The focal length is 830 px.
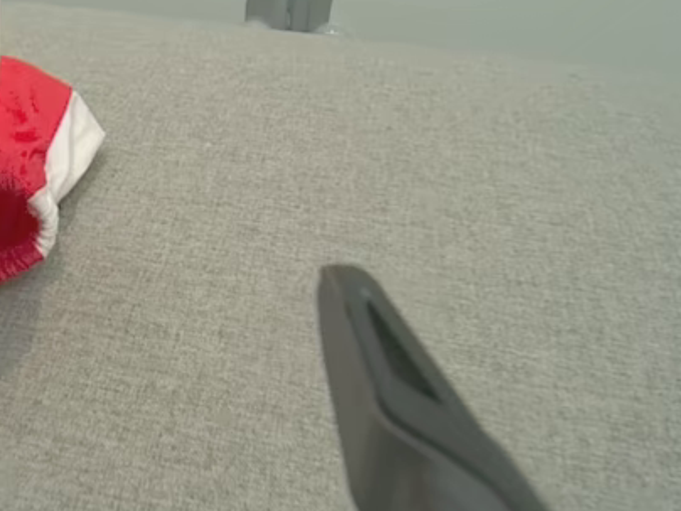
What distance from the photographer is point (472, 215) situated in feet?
1.003

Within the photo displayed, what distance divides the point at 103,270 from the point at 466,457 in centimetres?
18.9

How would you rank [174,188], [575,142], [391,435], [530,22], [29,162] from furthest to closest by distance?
[530,22] > [575,142] > [174,188] > [29,162] > [391,435]

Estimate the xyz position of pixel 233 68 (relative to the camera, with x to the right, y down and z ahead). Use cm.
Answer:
(-4.8, -8.6, 38.1)

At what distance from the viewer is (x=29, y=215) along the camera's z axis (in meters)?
0.231

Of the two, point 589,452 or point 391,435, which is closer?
point 391,435

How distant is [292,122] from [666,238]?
136 mm

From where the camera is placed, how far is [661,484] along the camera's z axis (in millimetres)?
234

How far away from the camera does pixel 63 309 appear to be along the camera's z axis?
0.237 metres

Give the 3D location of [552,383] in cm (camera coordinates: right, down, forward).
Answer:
(5.6, 3.5, 25.2)

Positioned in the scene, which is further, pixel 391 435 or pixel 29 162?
pixel 29 162

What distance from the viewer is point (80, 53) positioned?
0.369 meters

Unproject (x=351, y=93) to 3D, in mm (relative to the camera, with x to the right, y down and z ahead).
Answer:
(4, -70, 371)

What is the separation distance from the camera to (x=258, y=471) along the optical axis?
21.1 cm

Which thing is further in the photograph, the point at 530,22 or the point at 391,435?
the point at 530,22

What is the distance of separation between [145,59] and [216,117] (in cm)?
6.4

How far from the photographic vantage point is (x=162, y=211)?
10.97 inches

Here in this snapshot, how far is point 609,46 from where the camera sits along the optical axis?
733mm

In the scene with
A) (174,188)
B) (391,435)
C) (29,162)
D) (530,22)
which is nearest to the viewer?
(391,435)

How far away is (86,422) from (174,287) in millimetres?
56

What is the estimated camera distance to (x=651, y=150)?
0.366 m

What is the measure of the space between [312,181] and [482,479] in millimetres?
233

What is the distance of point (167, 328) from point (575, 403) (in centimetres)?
11.2
